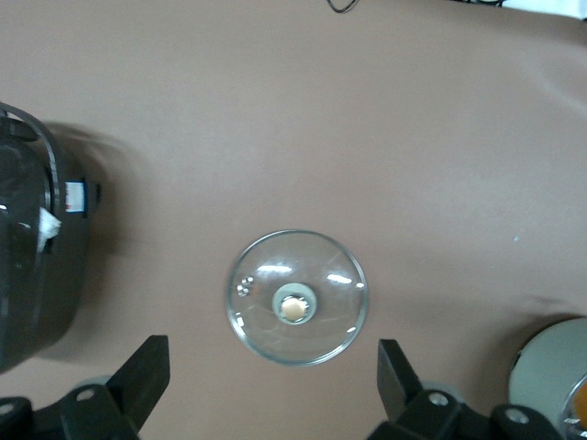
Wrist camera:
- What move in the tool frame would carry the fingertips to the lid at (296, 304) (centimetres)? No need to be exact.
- right 1 cm, down 10 cm, forward 39 cm
